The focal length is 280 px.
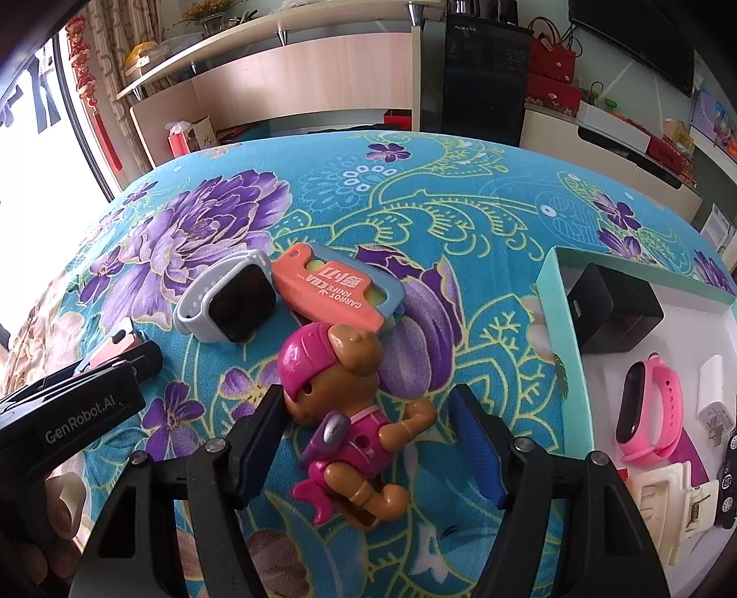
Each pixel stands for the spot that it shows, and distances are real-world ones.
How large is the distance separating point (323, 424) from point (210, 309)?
0.079m

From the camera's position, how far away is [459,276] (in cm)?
15.7

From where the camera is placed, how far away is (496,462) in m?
0.065

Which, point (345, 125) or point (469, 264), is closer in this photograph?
point (469, 264)

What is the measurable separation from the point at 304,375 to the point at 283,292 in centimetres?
6.1

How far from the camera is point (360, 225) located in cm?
18.5

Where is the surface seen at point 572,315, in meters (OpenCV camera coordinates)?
(0.107, -0.001, 0.119)

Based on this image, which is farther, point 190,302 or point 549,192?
point 549,192

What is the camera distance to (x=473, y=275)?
0.157 meters

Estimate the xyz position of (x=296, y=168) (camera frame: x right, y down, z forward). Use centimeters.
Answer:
(-7.0, -14.6, 24.5)

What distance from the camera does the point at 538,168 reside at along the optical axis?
22.6 centimetres

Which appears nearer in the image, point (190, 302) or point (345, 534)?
point (345, 534)

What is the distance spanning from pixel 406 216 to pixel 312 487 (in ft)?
0.565

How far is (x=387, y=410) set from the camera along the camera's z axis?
11.7 centimetres

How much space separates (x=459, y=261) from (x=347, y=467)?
0.432ft

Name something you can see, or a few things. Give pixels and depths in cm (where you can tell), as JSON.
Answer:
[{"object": "teal-rimmed white box", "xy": [559, 331], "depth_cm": 11.2}, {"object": "pink band", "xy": [650, 409]}, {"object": "watch", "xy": [235, 303], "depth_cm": 13.0}, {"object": "floral cloth", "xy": [414, 193], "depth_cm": 20.2}, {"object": "black cube", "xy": [612, 313]}]

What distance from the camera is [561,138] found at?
80.1 cm

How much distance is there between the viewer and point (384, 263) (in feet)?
0.545
